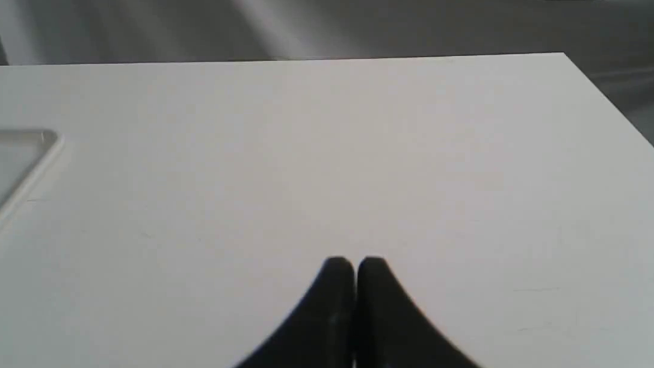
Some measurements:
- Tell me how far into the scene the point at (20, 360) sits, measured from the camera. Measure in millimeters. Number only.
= 311
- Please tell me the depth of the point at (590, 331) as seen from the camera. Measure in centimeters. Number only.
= 33
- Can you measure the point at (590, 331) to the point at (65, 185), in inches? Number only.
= 16
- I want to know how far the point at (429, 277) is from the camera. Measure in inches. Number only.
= 14
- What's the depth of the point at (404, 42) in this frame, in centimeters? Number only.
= 105
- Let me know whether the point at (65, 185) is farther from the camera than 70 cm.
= no
